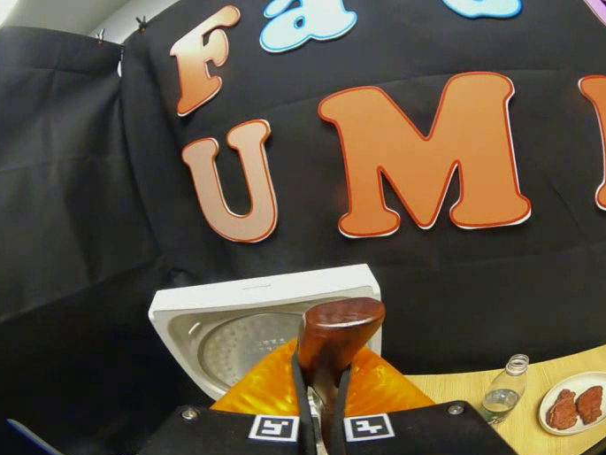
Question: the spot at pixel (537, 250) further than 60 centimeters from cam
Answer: no

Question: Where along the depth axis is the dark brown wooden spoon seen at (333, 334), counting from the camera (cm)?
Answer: 9.2 centimeters

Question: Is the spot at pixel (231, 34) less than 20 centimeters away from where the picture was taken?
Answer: no

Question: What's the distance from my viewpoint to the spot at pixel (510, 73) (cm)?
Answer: 31.5 centimeters

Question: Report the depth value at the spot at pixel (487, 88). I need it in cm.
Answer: 34.3 centimeters

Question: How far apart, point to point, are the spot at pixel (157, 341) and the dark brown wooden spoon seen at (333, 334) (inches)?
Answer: 29.3 inches

